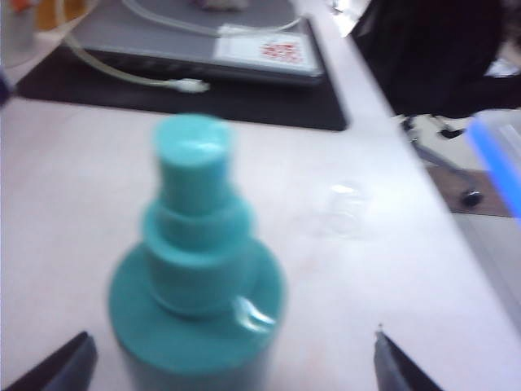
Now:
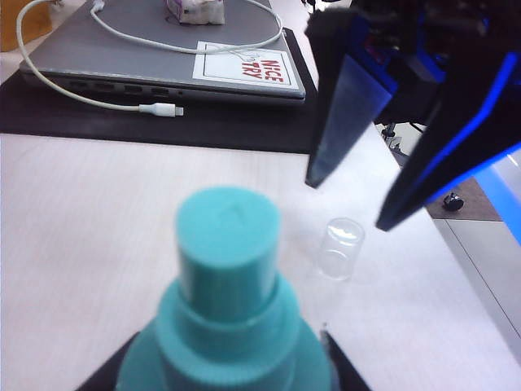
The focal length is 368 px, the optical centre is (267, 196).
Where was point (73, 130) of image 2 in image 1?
[107, 101]
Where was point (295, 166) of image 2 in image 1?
[308, 140]
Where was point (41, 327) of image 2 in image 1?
[84, 258]
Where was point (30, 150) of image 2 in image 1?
[70, 117]
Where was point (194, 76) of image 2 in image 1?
[217, 55]
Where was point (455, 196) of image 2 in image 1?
[475, 191]
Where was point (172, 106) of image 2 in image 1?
[197, 82]
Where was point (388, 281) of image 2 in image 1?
[390, 240]
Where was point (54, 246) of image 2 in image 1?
[93, 196]
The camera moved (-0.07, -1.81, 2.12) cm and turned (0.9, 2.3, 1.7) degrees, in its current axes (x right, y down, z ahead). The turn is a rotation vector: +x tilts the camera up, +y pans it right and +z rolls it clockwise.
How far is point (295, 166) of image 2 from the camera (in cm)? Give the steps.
Match in image 1: (308, 140)
Lens distortion: small
With the camera's turn undone = (308, 140) rotated by (-0.9, -2.3, -1.7) degrees = (291, 145)
Shift in y = 145 - 166 = -21 px
Pixels from centre = 145 - 196 = -51 px
Depth = (focal length * move down - pixels from centre * move ahead) / shift = (368 * (-1.81) - (-51) * 2.12) / (-21) = (-666.08 - (-108.12)) / (-21) = -557.96 / (-21) = 26.6 cm
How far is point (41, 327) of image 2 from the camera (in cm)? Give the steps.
Match in image 1: (84, 258)
Lens distortion: small
With the camera's turn undone = (84, 258) rotated by (-0.9, -2.3, -1.7) degrees = (67, 271)
Shift in y = 271 - 327 = -56 px
Pixels from centre = 271 - 196 = 75 px
Depth = (focal length * move down - pixels from centre * move ahead) / shift = (368 * (-1.81) - 75 * 2.12) / (-56) = (-666.08 - 159) / (-56) = -825.08 / (-56) = 14.7 cm
